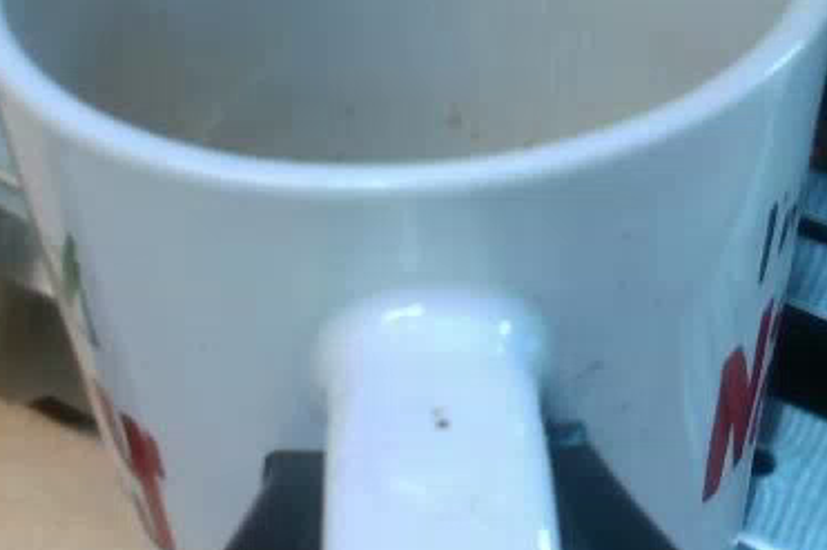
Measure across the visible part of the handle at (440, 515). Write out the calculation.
True size ≈ 1.6 cm
Endpoints: (324, 519), (554, 513)
Apparent size = sqrt((554 - 324)^2 + (519 - 513)^2) = 230 px
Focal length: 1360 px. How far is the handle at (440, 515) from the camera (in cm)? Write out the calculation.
Distance from the camera = focal length * true size / apparent size = 1360 * 1.6 / 230 = 9.5 cm
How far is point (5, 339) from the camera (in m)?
0.259
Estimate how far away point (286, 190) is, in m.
0.107
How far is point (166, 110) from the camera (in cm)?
16.4
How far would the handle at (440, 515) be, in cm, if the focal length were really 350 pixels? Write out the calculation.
Distance from the camera = focal length * true size / apparent size = 350 * 1.6 / 230 = 2.4 cm
